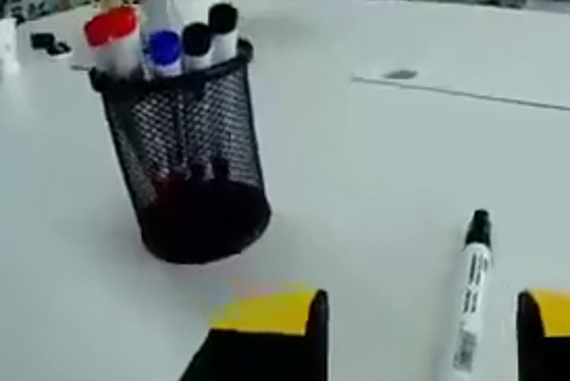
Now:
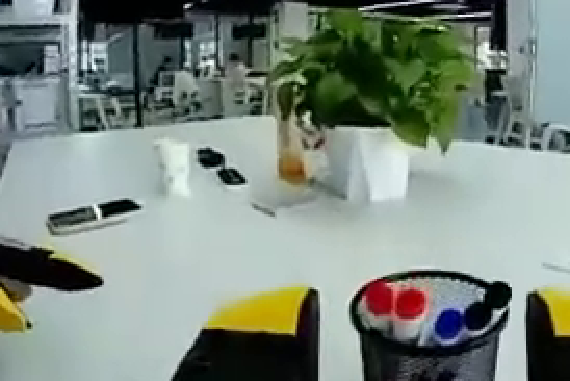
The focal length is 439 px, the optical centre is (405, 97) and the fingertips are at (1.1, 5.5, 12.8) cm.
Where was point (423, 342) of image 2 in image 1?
[147, 76]
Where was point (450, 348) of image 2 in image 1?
[175, 81]
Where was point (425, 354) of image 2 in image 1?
[154, 95]
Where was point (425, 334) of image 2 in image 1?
[147, 66]
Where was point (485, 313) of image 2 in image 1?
[210, 35]
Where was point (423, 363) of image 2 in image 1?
[167, 122]
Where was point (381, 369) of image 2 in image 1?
[134, 149]
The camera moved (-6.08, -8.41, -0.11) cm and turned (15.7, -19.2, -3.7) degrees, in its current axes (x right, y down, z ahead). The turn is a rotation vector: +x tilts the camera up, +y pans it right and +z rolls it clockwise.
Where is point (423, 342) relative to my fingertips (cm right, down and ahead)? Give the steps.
Match in image 1: (147, 76)
Lens distortion: too large to triangulate
Depth by eye ≈ 18.9 cm
Right of the camera ≈ 0.9 cm
Down from the camera ≈ 11.9 cm
Offset = (right, down, depth) − fingertips = (0.9, 11.9, 18.9) − (1.1, 5.5, 12.8) = (-0.2, 6.4, 6.1) cm
Would the fingertips close on that exact spot? no
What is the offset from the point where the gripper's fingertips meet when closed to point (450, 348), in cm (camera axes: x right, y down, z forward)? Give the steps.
Match in image 1: (175, 81)
Lens distortion: too large to triangulate
Depth by eye ≈ 18.8 cm
Right of the camera ≈ 2.2 cm
Down from the camera ≈ 12.2 cm
Offset = (right, down, depth) − fingertips = (2.2, 12.2, 18.8) − (1.1, 5.5, 12.8) = (1.1, 6.7, 6.0) cm
Would the fingertips close on that exact spot? no
